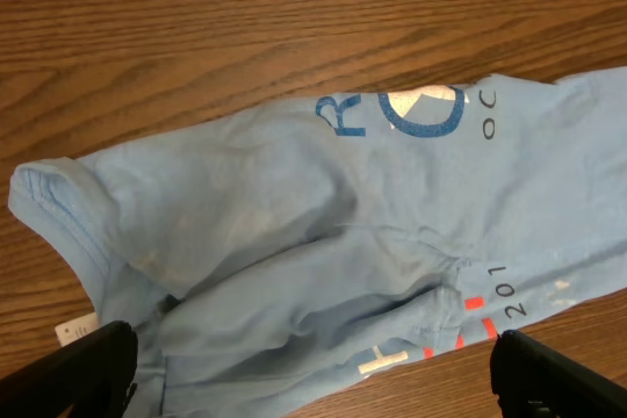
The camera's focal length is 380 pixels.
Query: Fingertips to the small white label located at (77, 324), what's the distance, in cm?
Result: ~19.2 cm
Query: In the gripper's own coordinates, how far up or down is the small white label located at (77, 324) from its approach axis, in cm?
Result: down 8.6 cm
